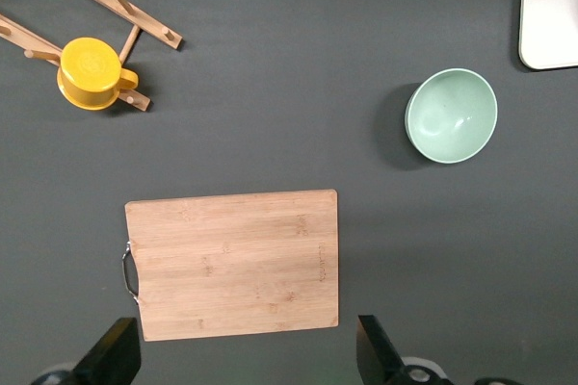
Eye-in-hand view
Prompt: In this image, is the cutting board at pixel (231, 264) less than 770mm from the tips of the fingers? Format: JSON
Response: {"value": true}

